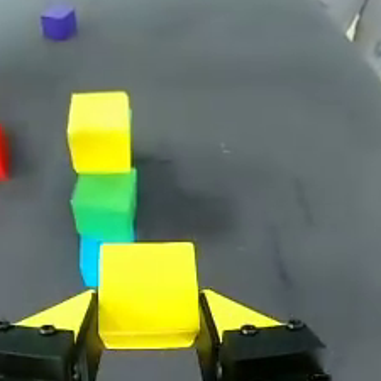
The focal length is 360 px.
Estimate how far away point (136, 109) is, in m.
0.32
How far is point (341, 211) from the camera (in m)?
0.25
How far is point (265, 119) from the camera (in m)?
0.32
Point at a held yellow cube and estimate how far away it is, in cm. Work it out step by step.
Position in the image: (148, 292)
Endpoints: (98, 296), (198, 296)
Size in the image = 198 - 98 = 100 px
True size ≈ 3.0 cm
Depth = focal length × true size / size in the image = 360 × 3.0 / 100 = 10.8 cm
